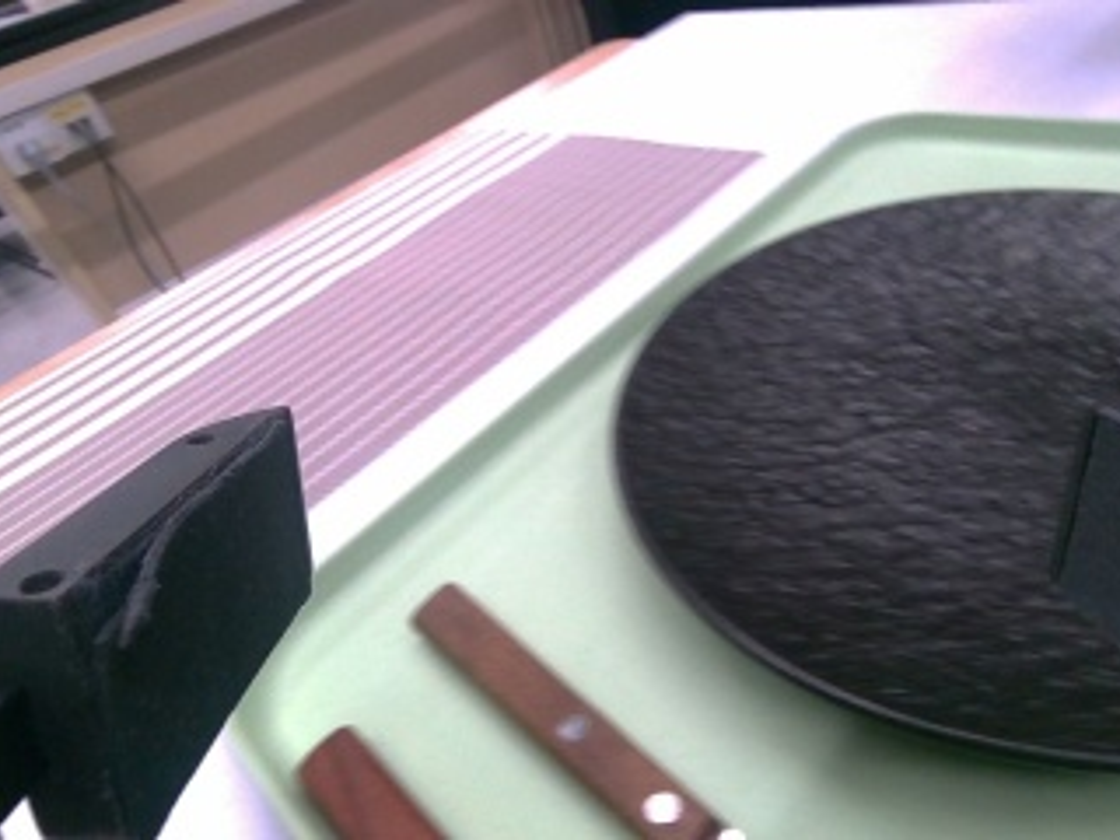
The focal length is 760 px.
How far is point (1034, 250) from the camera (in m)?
0.255
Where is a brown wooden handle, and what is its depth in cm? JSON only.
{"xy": [638, 789], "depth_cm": 16.0}
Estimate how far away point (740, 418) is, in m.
0.223
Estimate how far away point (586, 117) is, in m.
0.519
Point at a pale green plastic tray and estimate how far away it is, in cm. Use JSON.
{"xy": [512, 526], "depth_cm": 23.5}
